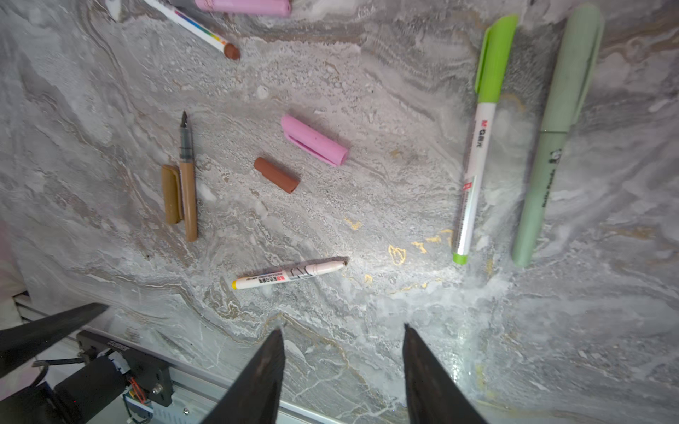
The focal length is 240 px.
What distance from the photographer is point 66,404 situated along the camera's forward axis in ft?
0.98

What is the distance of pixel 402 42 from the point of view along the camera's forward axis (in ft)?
0.52

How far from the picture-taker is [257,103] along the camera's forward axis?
20.1 cm

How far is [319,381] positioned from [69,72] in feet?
1.39

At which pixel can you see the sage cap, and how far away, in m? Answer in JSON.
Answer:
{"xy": [576, 66], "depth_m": 0.124}

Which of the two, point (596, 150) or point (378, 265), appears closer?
point (596, 150)

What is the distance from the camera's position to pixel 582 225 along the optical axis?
14.8cm

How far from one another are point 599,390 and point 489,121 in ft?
0.64

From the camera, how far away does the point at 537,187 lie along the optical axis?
0.14 m

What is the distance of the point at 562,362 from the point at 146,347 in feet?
1.59

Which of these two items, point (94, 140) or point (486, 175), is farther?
point (94, 140)

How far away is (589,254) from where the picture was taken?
151 millimetres

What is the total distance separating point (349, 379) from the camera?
0.24m

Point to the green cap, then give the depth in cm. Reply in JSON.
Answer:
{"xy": [496, 58], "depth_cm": 13.6}

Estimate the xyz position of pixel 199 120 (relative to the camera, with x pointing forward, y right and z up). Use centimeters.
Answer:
(22.4, -13.4, 7.6)

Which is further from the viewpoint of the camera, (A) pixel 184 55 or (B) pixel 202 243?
(B) pixel 202 243

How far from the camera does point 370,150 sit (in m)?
0.18

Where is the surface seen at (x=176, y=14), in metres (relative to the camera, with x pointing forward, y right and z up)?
(0.196, -0.136, 0.148)

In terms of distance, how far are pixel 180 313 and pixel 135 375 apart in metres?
0.16
